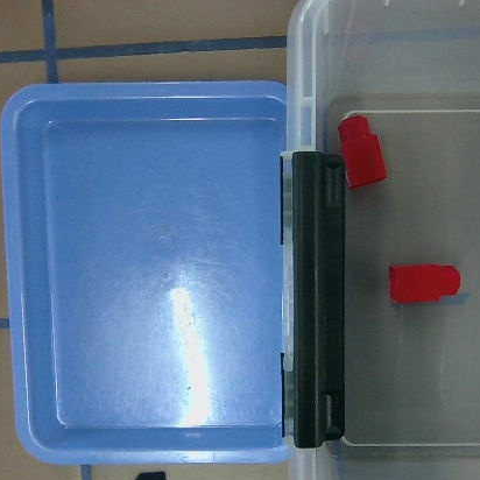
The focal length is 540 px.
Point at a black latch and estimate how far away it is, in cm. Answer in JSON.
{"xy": [318, 189], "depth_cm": 32.0}
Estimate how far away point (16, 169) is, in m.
0.47
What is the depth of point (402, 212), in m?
0.49
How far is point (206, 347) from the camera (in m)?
0.50
